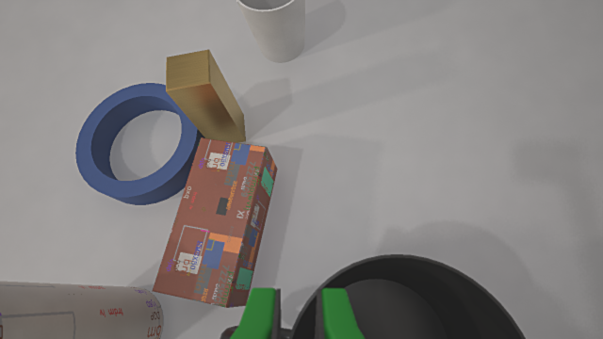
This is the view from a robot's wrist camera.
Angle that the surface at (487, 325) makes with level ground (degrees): 87°
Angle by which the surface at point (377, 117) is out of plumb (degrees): 90°
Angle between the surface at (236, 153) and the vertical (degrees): 90°
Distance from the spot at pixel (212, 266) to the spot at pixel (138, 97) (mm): 167 millimeters
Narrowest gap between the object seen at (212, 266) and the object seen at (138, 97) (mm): 15 millimeters
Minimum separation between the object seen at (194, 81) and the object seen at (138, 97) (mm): 4 millimeters
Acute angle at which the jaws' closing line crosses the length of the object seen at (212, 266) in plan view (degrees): 80°
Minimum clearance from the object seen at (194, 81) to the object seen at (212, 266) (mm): 13 millimeters
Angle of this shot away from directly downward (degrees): 21°
